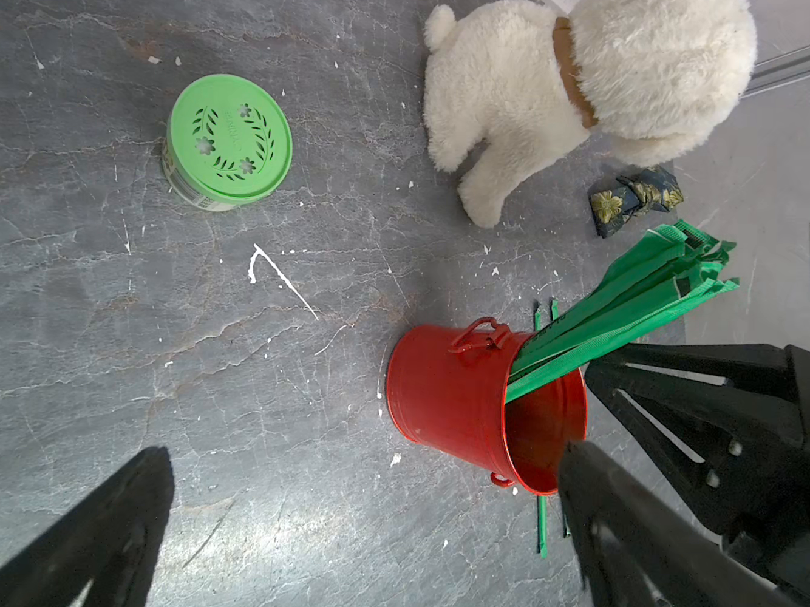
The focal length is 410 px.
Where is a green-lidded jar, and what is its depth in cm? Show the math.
Location: (229, 135)
Opposite edges: (167, 133), (290, 155)
Apparent size = √((290 - 167)² + (155 - 133)²) = 125 px
Actual size ≈ 6.6 cm
Distance = focal length × actual size / apparent size = 410 × 6.6 / 125 = 21.6 cm
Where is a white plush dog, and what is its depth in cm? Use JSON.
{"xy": [645, 67], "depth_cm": 27.3}
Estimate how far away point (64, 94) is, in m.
0.225
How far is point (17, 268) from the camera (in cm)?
20.7
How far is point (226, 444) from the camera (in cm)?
25.4
